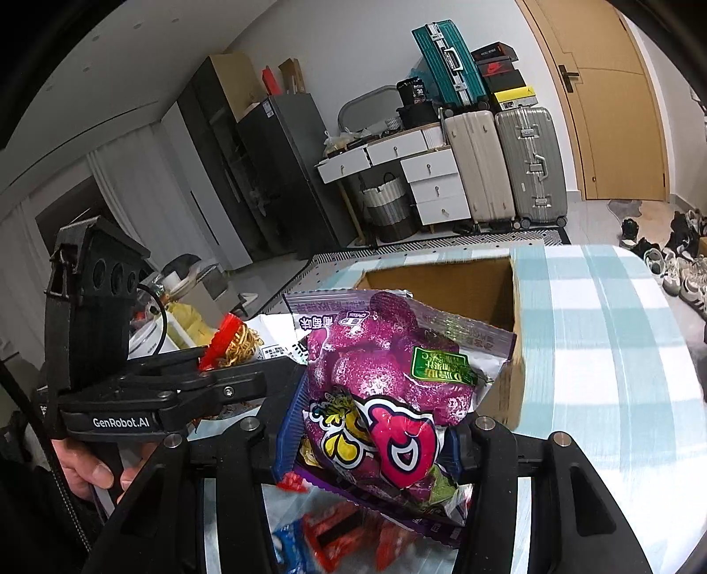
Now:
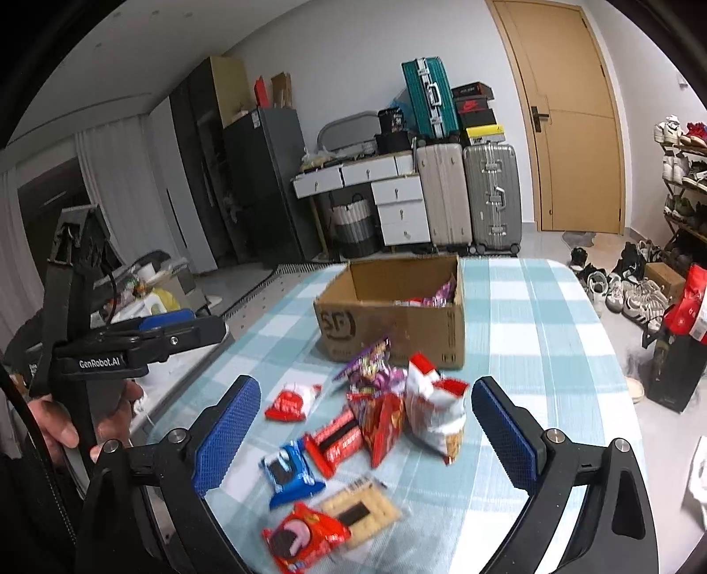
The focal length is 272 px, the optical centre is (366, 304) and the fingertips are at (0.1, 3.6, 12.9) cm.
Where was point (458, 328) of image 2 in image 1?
[515, 388]
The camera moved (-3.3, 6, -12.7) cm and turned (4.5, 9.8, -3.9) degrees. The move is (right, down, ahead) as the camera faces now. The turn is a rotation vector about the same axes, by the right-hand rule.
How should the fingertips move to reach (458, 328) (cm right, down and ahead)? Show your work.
Same point in image 1: (515, 388)
Lens distortion: too large to triangulate
Depth by eye ~ 32.7 cm
Right of the camera ~ 11.7 cm
Down from the camera ~ 2.9 cm
Offset = (right, down, depth) - fingertips = (11.7, 2.9, 32.7) - (0.1, 3.6, 12.9) = (11.6, -0.7, 19.8) cm
Would closing now pinch that exact spot? no
